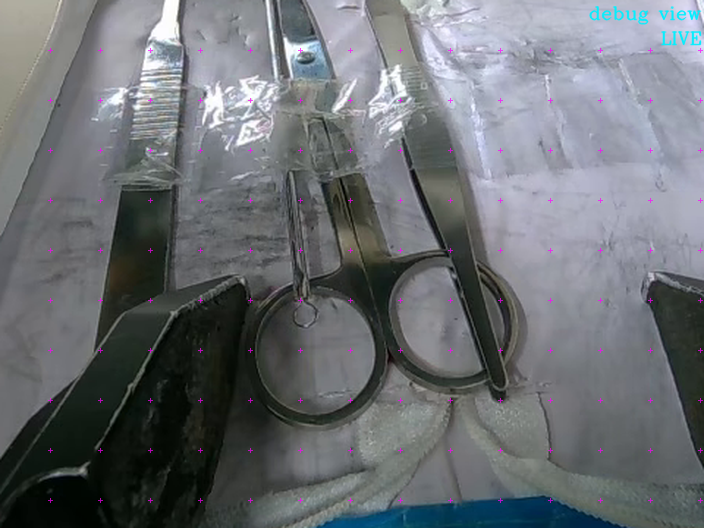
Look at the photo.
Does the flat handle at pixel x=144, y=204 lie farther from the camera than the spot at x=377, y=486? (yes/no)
Yes.

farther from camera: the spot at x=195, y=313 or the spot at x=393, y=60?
spot at x=393, y=60

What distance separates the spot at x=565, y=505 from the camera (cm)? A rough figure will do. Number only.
8

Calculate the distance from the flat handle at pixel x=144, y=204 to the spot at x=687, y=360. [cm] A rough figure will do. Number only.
10

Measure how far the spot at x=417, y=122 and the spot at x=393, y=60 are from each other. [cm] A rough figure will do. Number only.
2

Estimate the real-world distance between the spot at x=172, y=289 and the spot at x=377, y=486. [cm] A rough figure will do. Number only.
5

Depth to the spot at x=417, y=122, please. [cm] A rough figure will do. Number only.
12

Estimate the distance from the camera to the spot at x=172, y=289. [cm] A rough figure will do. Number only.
10

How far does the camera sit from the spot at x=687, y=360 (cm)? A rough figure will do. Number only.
8

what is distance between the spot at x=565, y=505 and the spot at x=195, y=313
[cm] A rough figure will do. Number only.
6

